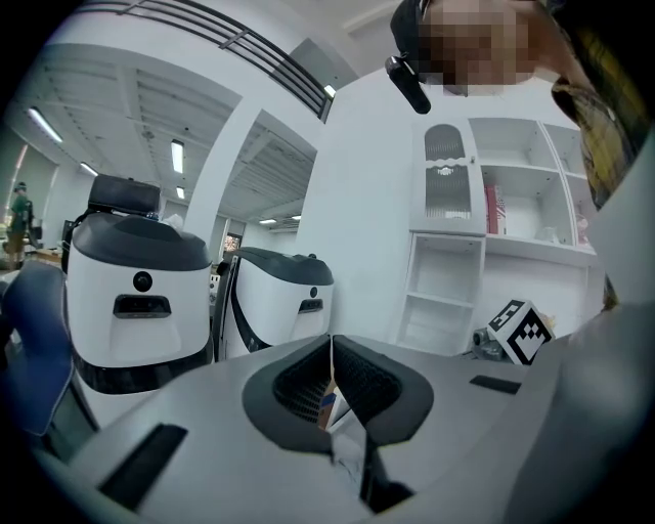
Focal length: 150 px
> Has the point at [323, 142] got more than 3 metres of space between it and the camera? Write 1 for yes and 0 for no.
0
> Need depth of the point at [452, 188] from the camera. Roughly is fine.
0.5 metres.
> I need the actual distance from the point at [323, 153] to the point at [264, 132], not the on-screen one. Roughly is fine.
0.8 metres.
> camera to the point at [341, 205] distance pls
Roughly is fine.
1.2 metres.
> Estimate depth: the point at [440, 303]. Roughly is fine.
0.6 metres.
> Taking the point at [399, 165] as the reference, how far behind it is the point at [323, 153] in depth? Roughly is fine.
0.6 metres.
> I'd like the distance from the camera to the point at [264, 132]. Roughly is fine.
1.5 metres.
